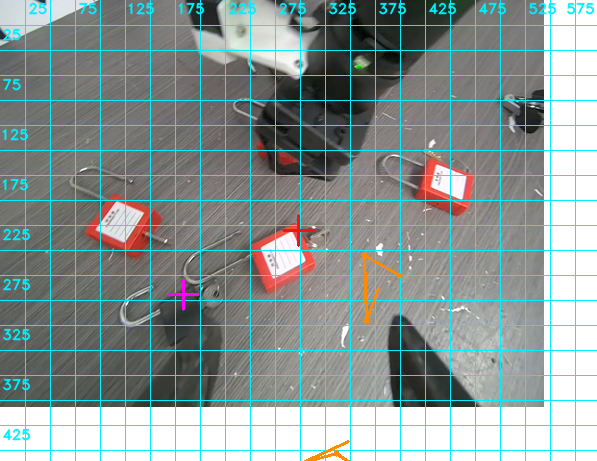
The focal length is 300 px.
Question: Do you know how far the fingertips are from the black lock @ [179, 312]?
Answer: Distance from the claw tips to the black lock @ [179, 312] is estimated at 18.2 cm.

